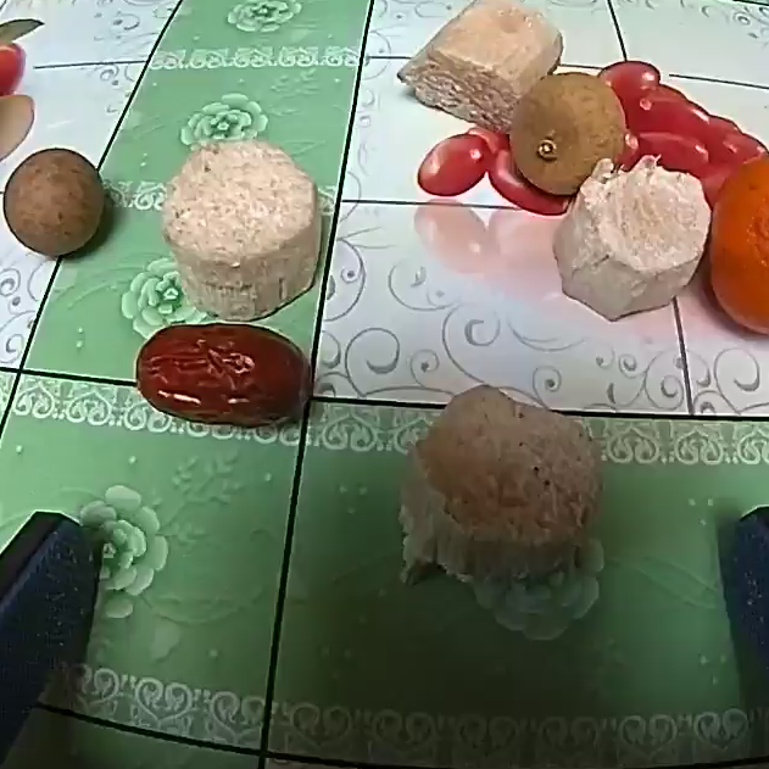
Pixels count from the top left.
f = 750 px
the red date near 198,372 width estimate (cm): 1.6
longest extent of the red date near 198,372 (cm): 2.8
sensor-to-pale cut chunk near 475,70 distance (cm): 14.9
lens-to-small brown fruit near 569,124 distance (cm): 14.0
